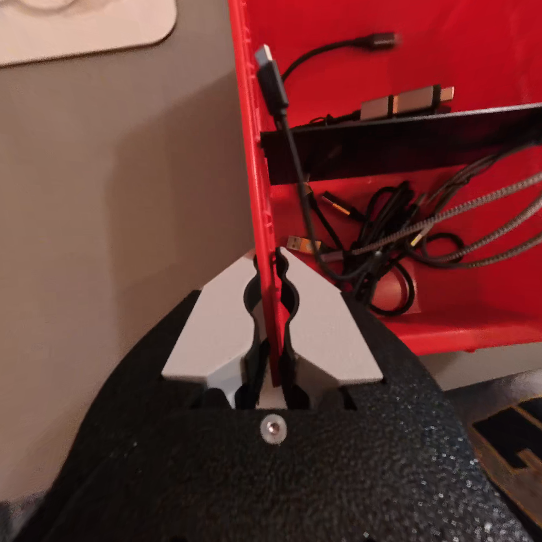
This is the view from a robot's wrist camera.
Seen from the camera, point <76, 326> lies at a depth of 0.216 metres.
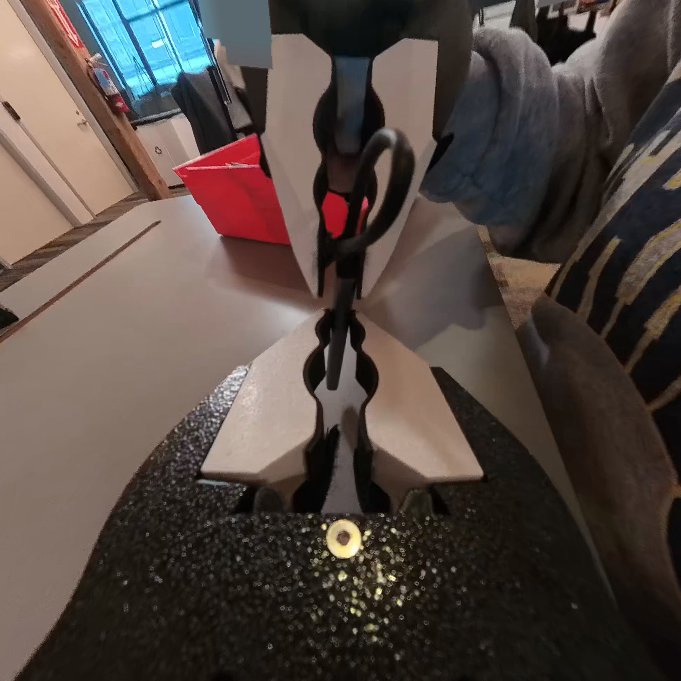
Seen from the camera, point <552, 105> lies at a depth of 0.204 metres.
